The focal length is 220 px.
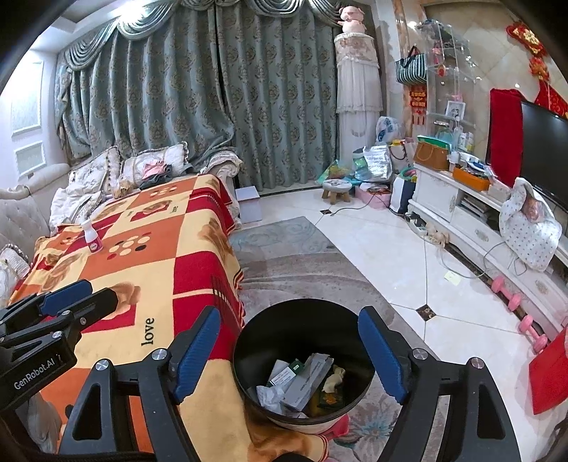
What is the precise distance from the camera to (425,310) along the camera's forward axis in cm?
92.1

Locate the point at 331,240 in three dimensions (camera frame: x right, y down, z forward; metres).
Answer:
(0.305, -0.078, 1.464)

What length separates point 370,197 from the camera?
1839 millimetres

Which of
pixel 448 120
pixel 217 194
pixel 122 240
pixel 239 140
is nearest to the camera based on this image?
pixel 122 240

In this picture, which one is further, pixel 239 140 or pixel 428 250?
pixel 239 140

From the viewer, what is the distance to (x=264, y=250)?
55.07 inches

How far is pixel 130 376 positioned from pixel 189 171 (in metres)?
1.81

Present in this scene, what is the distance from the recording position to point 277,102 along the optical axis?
1891mm

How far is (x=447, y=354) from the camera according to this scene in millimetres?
712

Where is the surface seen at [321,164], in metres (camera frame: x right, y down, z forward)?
(0.420, -1.040, 2.433)

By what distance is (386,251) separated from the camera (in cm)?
132.7

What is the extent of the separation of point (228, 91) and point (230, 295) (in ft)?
6.62

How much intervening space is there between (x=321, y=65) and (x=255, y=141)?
1151 millimetres

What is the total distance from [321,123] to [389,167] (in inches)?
36.70

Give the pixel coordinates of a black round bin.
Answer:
(304,363)

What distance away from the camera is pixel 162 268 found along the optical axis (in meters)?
0.45

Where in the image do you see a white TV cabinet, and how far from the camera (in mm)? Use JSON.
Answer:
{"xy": [462, 216], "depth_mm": 1177}

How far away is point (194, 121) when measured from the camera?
165.9 centimetres

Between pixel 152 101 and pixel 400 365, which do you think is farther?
pixel 152 101

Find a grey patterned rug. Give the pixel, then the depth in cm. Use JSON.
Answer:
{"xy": [284, 255], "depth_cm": 134.1}
